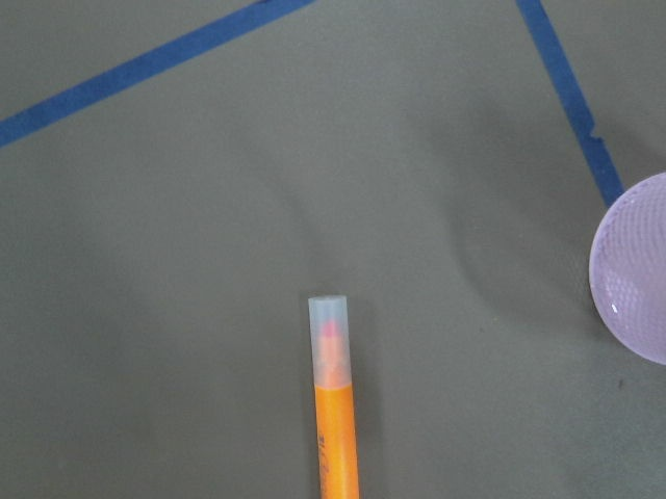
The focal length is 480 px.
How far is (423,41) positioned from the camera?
201 millimetres

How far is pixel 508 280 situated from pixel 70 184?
0.189 m

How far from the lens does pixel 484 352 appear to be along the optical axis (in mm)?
205

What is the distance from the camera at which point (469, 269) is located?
204mm

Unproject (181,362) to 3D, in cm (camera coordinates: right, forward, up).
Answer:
(-6.4, 20.5, -4.7)

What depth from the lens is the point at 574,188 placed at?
0.204 metres

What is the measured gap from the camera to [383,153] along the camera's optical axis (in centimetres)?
20.3

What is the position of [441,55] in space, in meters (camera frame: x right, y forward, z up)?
(0.045, 0.202, 0.082)

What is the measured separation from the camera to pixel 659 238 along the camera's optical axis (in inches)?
6.46

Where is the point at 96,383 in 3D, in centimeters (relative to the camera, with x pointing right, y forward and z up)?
(-10.1, 20.5, -5.6)

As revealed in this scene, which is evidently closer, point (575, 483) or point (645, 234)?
point (645, 234)

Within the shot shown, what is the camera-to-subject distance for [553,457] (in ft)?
0.678

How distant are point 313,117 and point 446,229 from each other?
0.239 ft

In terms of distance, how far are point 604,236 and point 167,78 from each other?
0.192 m

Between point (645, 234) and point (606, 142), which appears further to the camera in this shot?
point (606, 142)

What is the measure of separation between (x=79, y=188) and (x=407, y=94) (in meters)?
0.143

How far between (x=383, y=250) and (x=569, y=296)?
0.082 metres

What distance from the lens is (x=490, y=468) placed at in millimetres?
207

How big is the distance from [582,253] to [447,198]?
6.2 cm

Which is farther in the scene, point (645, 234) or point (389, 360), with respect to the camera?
point (389, 360)

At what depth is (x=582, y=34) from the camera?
20.2 cm
